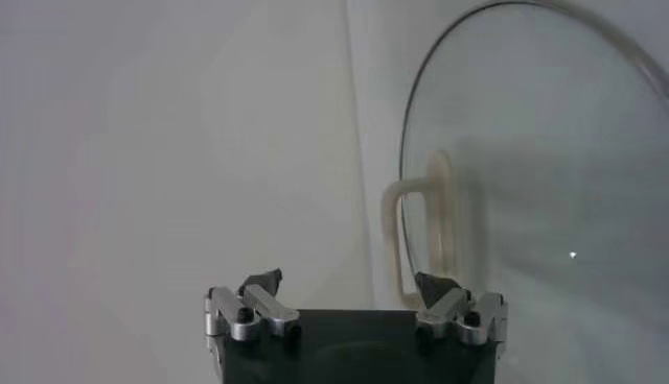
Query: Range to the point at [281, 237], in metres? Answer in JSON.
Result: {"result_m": 0.540}
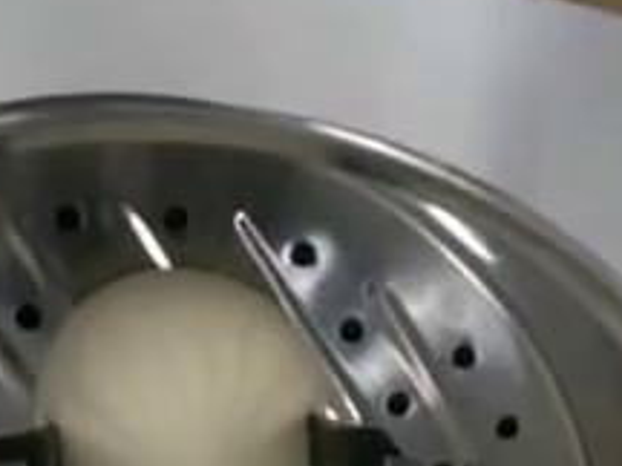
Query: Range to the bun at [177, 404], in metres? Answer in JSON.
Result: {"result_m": 0.227}
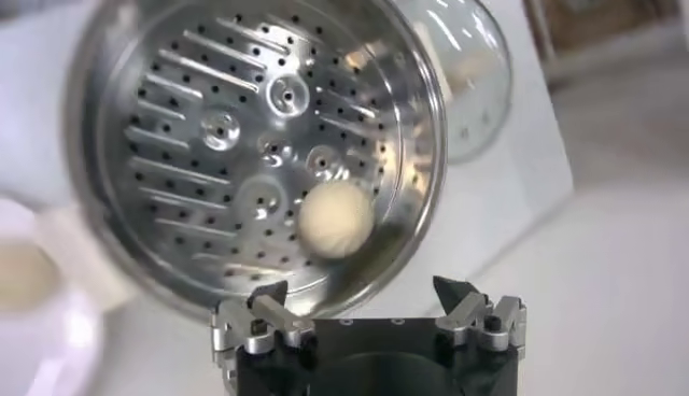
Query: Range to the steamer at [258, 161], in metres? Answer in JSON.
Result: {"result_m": 0.332}
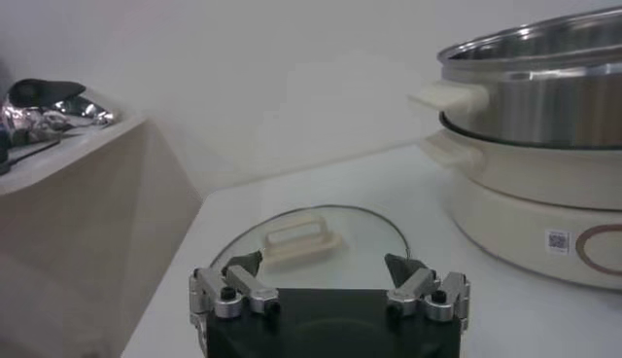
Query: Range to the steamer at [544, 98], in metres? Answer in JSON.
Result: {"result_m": 0.244}
